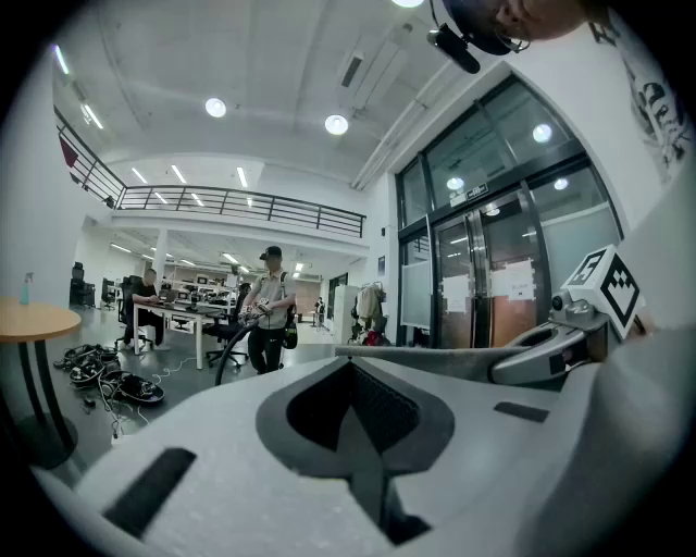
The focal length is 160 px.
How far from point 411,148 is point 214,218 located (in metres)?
4.984

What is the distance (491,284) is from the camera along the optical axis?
1.786 m

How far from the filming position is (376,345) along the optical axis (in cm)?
301.3

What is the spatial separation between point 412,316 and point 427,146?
392.4 cm

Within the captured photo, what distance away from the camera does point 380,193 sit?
13.893ft

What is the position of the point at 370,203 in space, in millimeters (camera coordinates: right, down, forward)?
(652, -2239, 4735)

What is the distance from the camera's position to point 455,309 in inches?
89.84

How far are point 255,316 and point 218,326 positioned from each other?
1.267 metres

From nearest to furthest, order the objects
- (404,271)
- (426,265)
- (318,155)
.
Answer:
(426,265) < (404,271) < (318,155)

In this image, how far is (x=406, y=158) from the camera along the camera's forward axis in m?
3.495

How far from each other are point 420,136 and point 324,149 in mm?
2755

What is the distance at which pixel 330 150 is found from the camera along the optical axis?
4.191 meters

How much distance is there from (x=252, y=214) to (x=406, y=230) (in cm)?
390.0

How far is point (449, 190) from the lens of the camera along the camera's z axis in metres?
2.642

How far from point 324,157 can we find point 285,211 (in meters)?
2.159

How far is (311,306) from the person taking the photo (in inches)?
337.99

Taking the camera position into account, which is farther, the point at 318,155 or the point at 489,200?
the point at 318,155

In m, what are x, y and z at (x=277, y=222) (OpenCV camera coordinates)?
(-1.745, -1.351, 3.744)

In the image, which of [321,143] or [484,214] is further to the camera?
[321,143]

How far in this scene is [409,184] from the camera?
3.749 m

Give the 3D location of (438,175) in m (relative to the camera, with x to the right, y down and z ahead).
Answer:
(1.891, -2.142, 2.881)

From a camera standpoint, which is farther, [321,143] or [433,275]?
[321,143]

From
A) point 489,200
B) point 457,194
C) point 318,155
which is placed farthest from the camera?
point 318,155
